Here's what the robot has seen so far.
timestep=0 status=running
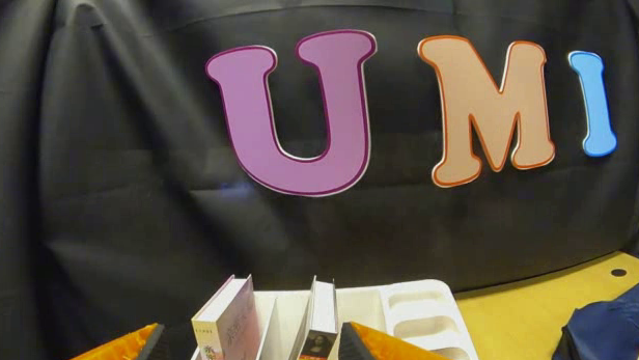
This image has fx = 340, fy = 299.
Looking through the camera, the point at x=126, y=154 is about 535 millimetres away.
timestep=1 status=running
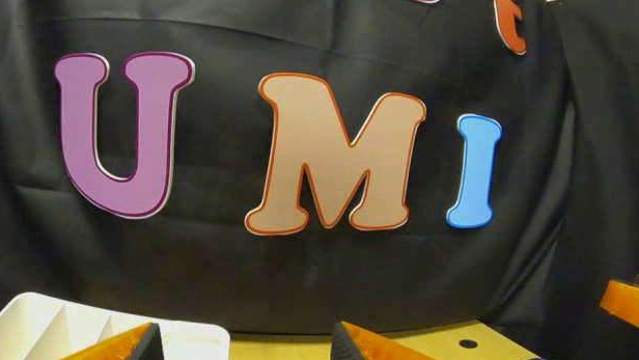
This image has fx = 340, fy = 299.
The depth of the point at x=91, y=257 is 493 millimetres.
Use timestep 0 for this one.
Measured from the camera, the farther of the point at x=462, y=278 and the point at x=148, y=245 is the point at x=462, y=278.
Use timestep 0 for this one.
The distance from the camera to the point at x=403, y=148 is 570 millimetres.
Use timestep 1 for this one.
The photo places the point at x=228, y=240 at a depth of 549 millimetres.
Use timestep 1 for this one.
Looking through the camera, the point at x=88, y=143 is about 445 millimetres away.
